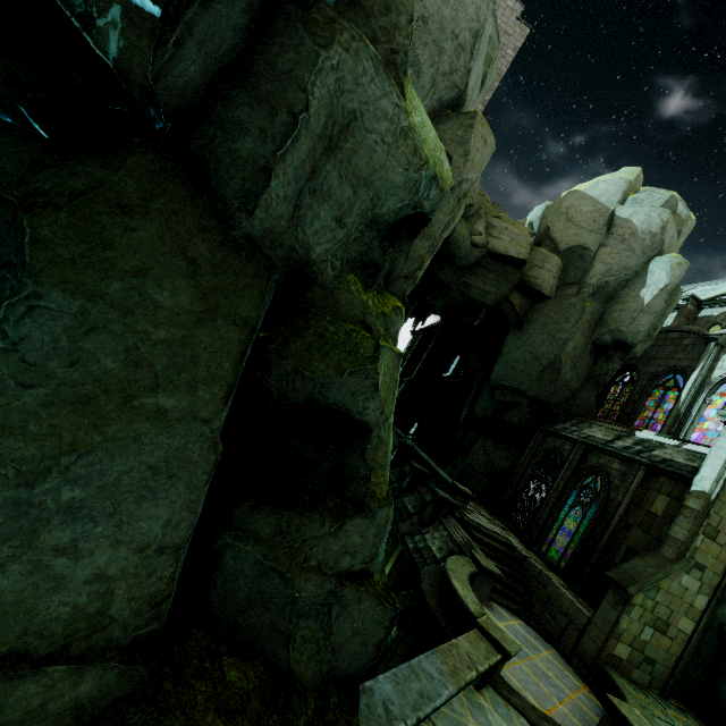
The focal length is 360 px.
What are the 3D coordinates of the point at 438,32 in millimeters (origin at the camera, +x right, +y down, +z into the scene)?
(1848, -8099, 8891)

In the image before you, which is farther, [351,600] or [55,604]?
[351,600]

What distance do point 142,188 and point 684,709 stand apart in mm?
19124

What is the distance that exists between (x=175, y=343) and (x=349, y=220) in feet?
9.90

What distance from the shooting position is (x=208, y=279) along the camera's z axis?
3.69 metres

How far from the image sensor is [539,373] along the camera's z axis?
20438 millimetres

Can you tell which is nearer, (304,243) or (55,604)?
(55,604)

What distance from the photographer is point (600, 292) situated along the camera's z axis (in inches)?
811

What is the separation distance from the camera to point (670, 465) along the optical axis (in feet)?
44.9

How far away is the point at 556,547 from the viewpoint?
20688 millimetres

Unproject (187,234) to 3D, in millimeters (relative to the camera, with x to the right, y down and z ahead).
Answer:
(-1755, -1289, 3635)

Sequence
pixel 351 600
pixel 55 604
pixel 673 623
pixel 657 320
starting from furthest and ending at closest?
pixel 657 320 > pixel 673 623 > pixel 351 600 > pixel 55 604

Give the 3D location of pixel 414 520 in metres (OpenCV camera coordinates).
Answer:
(2.48, 7.55, 17.44)

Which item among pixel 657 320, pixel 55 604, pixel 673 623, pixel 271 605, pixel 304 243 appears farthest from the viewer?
pixel 657 320

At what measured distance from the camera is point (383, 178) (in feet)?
16.8

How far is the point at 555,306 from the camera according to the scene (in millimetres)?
20906

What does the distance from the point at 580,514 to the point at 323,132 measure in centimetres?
2364

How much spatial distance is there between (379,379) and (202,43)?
12.6 ft

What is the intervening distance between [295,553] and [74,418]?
258cm

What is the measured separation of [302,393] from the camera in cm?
438

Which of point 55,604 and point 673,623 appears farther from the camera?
point 673,623

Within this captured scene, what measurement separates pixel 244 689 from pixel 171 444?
8.35ft

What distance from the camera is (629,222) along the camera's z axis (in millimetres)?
20688
